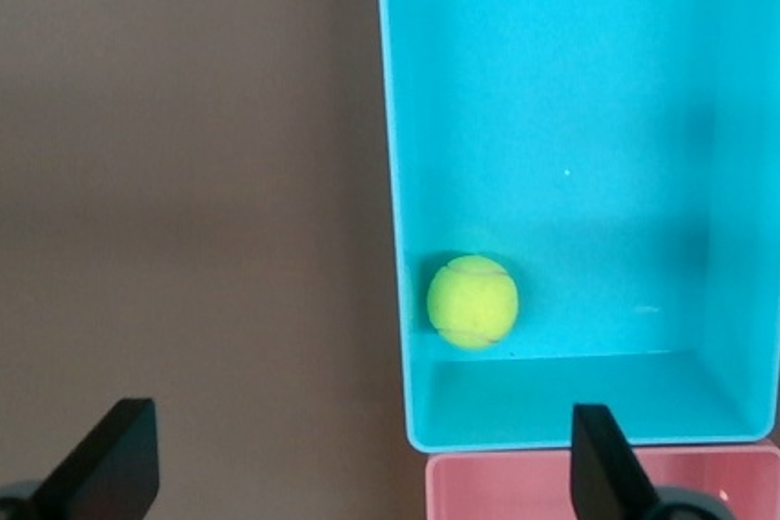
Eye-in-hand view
find the forward offset of the tennis ball at (472, 300) from the fingertips along the tool axis
Measure in cm.
31.7

find the forward offset of the blue bin at (753, 197) from the fingertips along the tool axis
Measure in cm.
29.3

Should the end effector go left or right so it's aligned with the blue bin at (753, 197)?
right

What side-to-side motion aligns the claw with the tennis ball at (472, 300) (cm)? Use signs: + is right.
+5.1

